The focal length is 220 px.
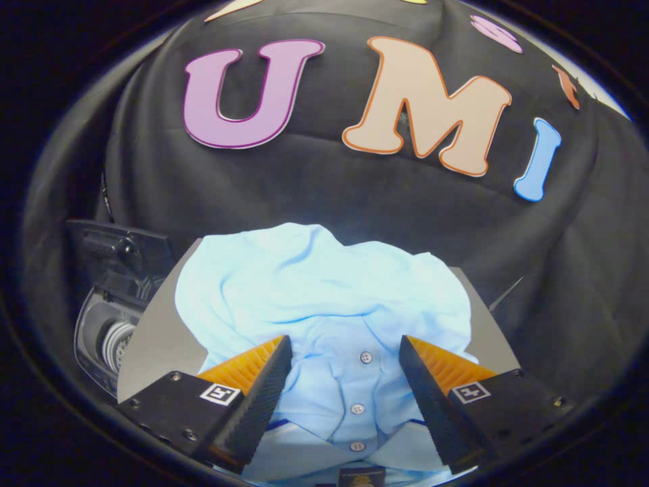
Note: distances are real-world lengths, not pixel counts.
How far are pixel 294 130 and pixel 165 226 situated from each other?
0.488 meters

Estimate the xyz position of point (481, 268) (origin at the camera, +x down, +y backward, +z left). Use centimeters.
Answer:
(8.4, -54.2, -47.0)

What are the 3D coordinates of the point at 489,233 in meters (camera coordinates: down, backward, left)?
(-0.035, -0.471, -0.433)

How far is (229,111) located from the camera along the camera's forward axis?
338mm

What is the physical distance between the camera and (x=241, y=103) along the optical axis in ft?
1.072

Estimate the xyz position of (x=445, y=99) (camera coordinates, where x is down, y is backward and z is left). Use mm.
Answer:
(-317, -283, -211)

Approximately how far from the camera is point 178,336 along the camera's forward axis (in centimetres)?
15.0

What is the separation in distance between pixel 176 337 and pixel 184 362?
2.9 cm

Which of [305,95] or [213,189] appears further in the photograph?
[213,189]

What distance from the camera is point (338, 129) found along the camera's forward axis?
35.5cm

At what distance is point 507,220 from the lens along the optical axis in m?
0.440

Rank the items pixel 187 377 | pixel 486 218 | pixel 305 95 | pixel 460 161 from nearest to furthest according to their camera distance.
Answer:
pixel 187 377 < pixel 305 95 < pixel 460 161 < pixel 486 218

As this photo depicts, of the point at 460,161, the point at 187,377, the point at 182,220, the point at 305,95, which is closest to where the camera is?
the point at 187,377

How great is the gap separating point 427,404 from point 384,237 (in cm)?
45.5

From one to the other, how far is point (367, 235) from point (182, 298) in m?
0.411

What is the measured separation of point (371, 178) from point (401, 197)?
0.261ft

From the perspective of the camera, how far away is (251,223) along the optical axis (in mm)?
510

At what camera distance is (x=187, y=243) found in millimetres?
575

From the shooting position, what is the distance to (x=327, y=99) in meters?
0.317

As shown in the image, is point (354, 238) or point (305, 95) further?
point (354, 238)

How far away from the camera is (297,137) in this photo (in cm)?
37.3

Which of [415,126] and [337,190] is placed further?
[337,190]

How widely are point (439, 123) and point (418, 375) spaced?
1.457 ft
